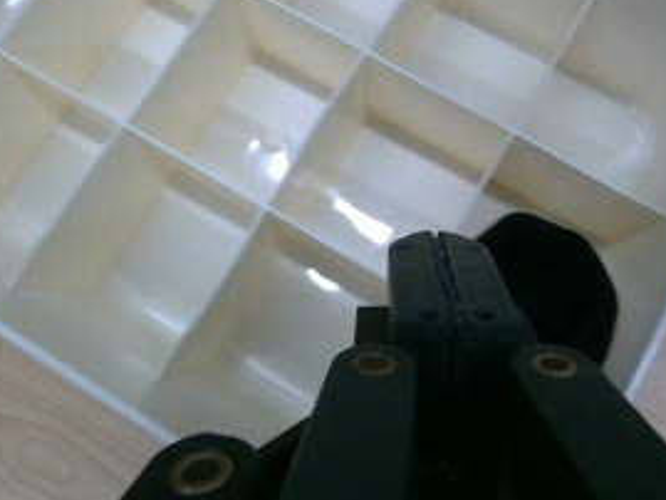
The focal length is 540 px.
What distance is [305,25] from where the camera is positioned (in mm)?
189

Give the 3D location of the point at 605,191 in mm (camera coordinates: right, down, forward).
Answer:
(90, -19, 168)

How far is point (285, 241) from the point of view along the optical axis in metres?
0.216

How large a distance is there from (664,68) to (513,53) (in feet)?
0.198

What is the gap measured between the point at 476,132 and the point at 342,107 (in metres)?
0.048

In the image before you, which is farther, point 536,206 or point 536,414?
point 536,206

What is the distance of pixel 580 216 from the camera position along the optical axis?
19.7 centimetres

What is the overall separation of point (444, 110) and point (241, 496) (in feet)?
0.517

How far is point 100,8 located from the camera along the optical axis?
22.7cm

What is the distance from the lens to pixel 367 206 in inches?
8.66

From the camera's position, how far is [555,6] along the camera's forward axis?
19.5 centimetres

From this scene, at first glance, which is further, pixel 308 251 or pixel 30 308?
pixel 308 251

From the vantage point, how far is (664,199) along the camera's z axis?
0.593 ft

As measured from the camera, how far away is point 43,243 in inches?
7.23

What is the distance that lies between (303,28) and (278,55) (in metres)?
0.038

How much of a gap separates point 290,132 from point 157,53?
0.071m

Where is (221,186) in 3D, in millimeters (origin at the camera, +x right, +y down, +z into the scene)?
(-37, -21, 186)

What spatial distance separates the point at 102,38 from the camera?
236mm

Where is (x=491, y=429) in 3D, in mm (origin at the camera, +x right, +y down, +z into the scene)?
(24, 27, 79)

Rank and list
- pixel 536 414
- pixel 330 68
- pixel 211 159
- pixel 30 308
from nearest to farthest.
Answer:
pixel 536 414, pixel 30 308, pixel 330 68, pixel 211 159

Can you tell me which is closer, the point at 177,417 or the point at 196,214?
the point at 177,417

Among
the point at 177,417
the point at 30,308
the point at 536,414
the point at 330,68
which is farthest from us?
the point at 330,68

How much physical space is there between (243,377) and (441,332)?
150mm
